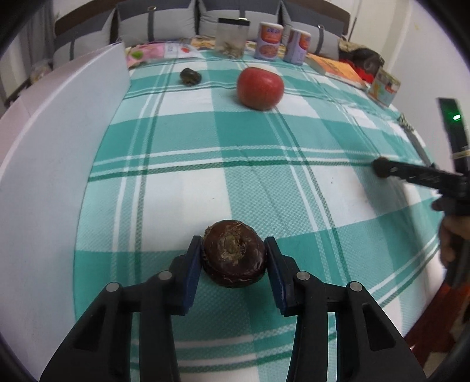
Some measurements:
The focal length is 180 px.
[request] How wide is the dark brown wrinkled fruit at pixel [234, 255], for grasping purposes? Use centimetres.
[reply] I'd say 3.7 cm.
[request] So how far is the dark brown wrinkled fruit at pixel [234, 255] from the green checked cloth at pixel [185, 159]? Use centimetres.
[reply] Approximately 11.6 cm.
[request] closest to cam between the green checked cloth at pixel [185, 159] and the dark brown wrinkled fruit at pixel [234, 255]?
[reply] I'd say the dark brown wrinkled fruit.
